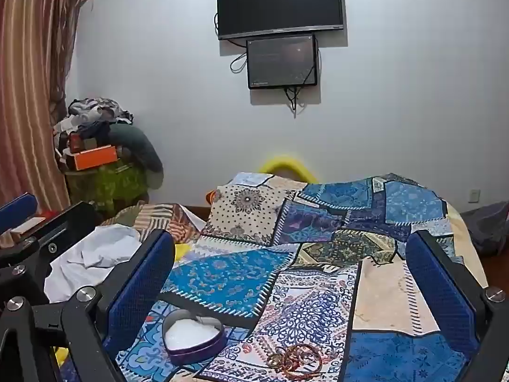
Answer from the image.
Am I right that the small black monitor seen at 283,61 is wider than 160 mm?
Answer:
Yes
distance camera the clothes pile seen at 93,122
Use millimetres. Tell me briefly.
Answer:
Its depth is about 1524 mm.
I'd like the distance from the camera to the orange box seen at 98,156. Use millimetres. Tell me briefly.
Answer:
Close to 1460 mm.
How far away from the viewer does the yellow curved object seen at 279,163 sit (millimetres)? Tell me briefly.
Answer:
Roughly 1754 mm.
